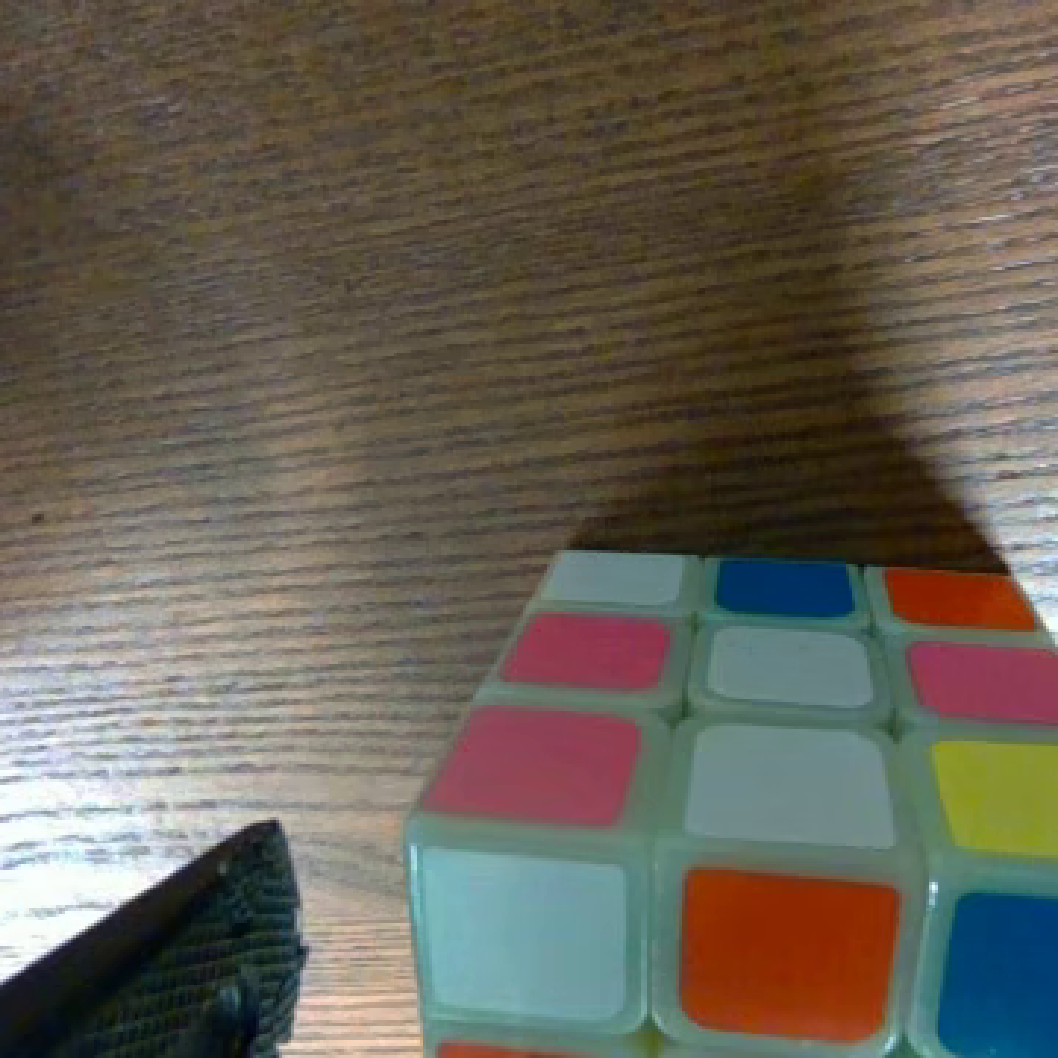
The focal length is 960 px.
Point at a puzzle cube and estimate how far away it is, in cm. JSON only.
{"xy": [792, 894], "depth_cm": 6.5}
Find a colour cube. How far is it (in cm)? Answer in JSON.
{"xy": [786, 833], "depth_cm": 6.7}
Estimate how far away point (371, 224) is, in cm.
11.1
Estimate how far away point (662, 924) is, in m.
0.067
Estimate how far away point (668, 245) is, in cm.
10.8
